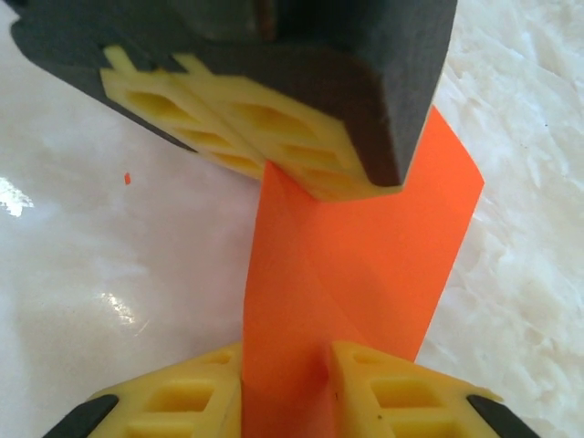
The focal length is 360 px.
(1) how should the end effector move to reach the paper plane @ (365, 264), relative to itself
Solution: 0.024 m to the right; 0.007 m up; 0.034 m forward
